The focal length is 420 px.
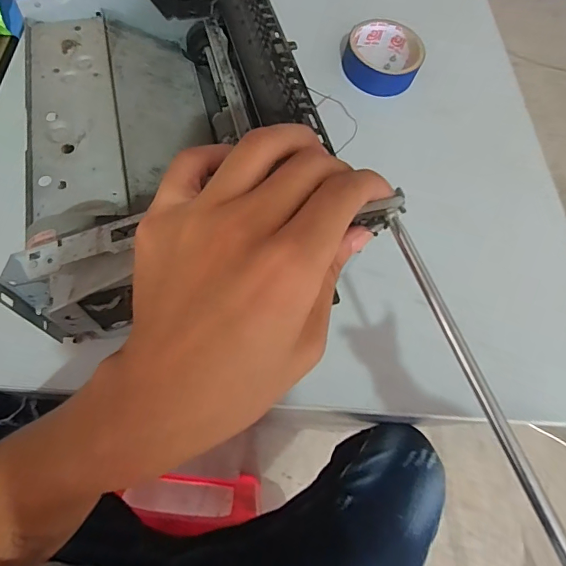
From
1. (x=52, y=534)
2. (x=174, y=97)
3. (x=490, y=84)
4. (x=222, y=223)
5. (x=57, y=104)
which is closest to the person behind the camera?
(x=222, y=223)

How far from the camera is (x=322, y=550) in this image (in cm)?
52.5

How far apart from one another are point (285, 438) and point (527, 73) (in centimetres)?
165.3

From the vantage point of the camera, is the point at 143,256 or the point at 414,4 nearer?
the point at 143,256

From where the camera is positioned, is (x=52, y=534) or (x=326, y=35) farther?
(x=326, y=35)

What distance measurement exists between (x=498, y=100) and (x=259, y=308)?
0.468 m

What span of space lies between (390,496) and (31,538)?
44.7cm

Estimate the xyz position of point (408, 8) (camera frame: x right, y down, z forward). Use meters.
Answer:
(0.157, -0.354, 0.513)

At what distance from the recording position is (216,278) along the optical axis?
0.502 ft

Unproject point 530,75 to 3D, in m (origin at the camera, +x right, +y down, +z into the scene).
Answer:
(0.952, -0.837, 1.689)

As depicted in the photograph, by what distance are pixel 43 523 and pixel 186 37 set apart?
0.425 metres

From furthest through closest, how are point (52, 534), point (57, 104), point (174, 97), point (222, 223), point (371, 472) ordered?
point (371, 472), point (174, 97), point (57, 104), point (52, 534), point (222, 223)

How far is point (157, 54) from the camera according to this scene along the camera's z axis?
1.250 feet

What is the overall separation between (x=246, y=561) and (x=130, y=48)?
0.549 m

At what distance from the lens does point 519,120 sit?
1.561ft

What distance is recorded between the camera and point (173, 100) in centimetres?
36.8

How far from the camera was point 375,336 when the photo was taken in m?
0.376

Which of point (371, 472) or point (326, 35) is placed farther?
point (371, 472)

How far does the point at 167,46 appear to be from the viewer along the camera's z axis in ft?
1.301

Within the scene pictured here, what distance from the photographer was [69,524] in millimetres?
244

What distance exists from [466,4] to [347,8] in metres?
0.145

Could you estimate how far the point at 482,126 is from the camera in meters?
0.474

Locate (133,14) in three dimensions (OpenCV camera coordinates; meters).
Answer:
(-0.148, -0.267, 0.362)
